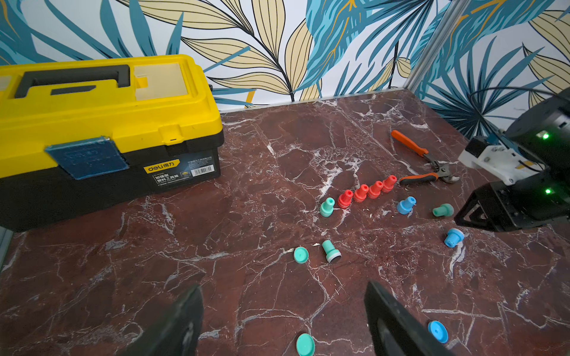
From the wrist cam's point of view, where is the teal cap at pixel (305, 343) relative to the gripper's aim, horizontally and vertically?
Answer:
Approximately 3.1cm right and 24.4cm down.
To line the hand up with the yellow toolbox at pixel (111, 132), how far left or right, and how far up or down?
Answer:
Move 23.1cm left and 1.7cm up.
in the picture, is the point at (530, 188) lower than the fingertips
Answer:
No.
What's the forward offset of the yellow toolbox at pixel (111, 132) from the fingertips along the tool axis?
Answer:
Something like 20.1cm.
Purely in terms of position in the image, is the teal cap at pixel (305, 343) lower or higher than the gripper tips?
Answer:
The teal cap at pixel (305, 343) is lower in the image.
